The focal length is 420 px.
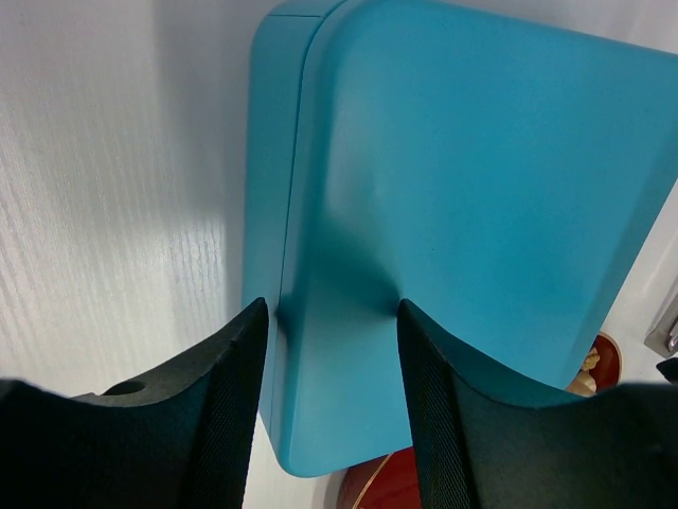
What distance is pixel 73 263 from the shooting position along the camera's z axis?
0.506 ft

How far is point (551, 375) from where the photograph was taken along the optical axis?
0.22 metres

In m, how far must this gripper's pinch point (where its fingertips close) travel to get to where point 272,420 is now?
0.05

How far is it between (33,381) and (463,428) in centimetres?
17.9

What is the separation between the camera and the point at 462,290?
6.10 inches

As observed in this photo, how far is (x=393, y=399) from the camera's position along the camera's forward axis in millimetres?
168

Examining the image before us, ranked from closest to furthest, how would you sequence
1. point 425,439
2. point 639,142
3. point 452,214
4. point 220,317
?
point 425,439 < point 452,214 < point 639,142 < point 220,317

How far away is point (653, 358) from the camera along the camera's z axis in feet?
1.54

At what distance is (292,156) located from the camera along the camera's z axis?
11.6cm

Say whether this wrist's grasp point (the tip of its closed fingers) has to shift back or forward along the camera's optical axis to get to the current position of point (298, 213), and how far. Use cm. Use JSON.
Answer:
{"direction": "back", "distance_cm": 3.3}

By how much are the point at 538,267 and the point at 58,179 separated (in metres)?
0.18

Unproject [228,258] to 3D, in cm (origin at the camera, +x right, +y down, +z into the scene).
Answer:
(-4.9, 0.1, 18.1)

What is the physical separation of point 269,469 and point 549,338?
185 mm

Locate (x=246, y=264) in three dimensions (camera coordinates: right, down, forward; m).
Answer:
(-0.040, 0.003, 0.178)

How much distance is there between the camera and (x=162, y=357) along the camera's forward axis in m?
0.19

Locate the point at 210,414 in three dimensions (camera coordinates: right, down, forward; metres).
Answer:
(-0.024, 0.029, 0.077)

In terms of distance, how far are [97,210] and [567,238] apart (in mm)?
181

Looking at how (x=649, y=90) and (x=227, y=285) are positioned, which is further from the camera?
(x=227, y=285)

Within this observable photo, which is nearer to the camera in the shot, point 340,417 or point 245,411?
point 245,411

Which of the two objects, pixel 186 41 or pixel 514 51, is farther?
pixel 186 41

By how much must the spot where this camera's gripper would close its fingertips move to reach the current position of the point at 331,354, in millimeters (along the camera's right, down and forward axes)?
(0, 15, -8)

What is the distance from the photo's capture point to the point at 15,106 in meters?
0.13

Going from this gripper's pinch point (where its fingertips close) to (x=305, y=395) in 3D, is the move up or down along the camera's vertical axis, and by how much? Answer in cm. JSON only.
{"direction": "down", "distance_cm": 3.0}

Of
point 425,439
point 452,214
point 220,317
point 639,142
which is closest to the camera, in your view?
point 425,439

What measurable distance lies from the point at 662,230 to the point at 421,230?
316mm

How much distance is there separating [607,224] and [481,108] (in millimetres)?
99

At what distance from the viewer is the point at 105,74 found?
0.432 ft
